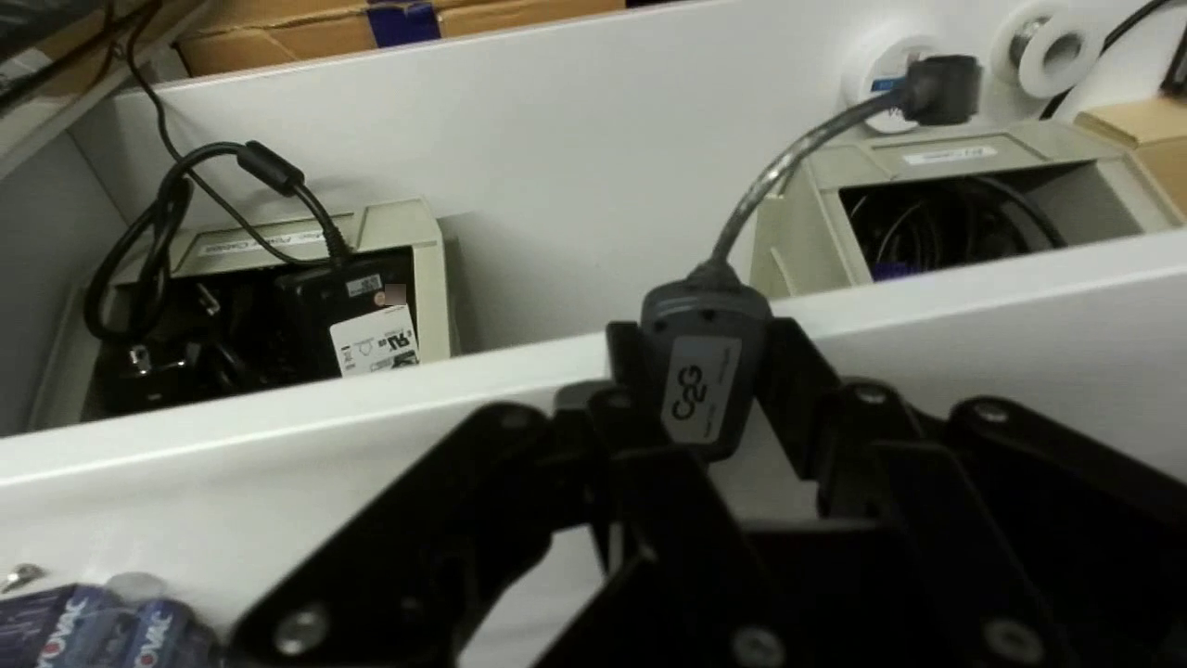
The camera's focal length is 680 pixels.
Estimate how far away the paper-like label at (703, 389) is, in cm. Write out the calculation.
Real size ≈ 1.6 cm
Opposite edges: (666, 384), (729, 394)
Size in the image = √((729 - 666)² + (394 - 384)²) = 64 px
Depth = focal length · real size / size in the image = 680 · 1.6 / 64 = 17.0 cm
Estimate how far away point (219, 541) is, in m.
0.193
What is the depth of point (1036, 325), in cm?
18.5
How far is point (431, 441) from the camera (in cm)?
17.6
